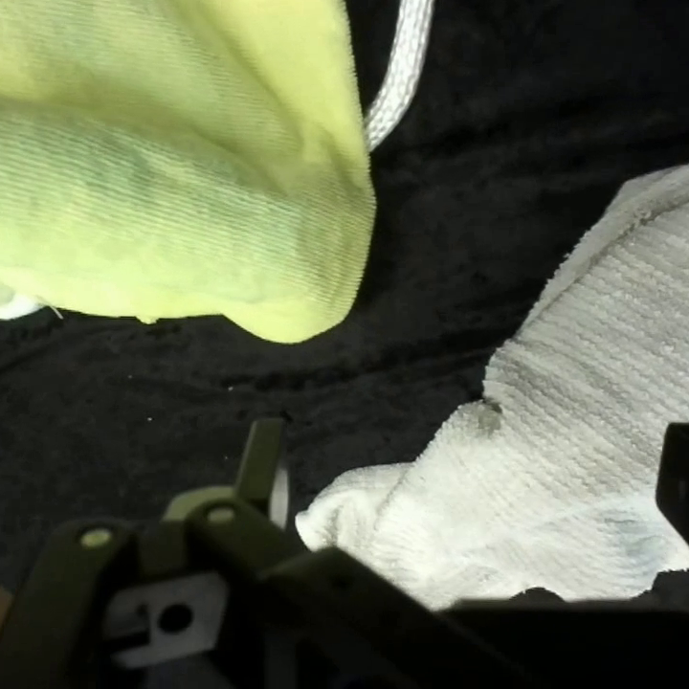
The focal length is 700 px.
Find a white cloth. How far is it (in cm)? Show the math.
Location: (588, 403)
Edge pixels: (556, 269), (649, 588)
Size in the image = sqrt((649 - 556)^2 + (588 - 269)^2) = 332 px
Real size: about 13.3 cm
Distance = focal length * real size / size in the image = 700 * 13.3 / 332 = 28.0 cm
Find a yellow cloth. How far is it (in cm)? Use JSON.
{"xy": [149, 210], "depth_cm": 22.1}
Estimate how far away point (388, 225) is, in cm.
32.2
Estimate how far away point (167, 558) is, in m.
0.112
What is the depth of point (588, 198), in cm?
29.2
